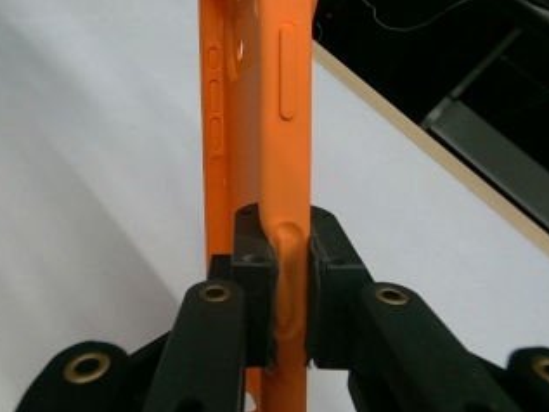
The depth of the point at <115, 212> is 18.1 centimeters.
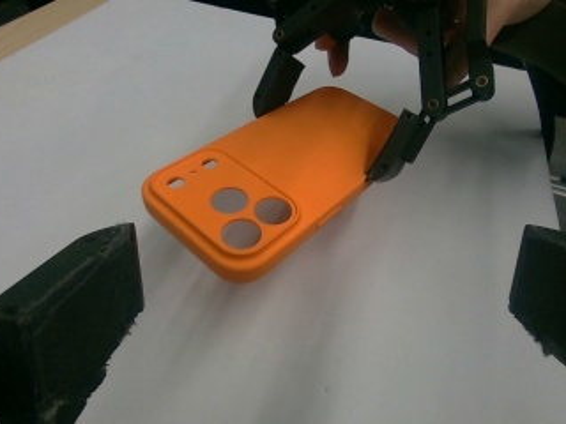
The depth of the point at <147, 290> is 22.0 centimeters.
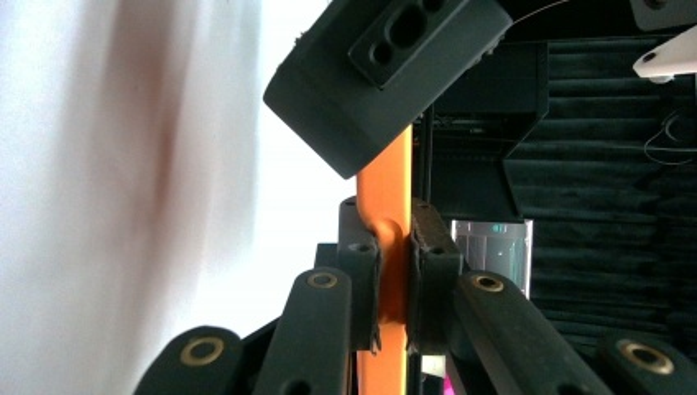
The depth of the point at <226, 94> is 16.8 centimeters.
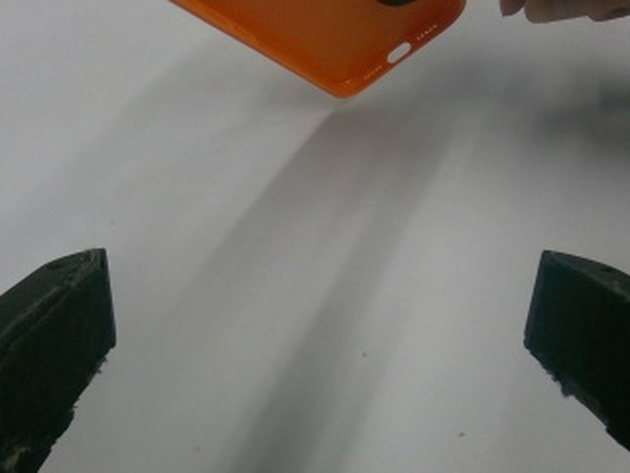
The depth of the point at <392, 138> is 24.3 centimeters.
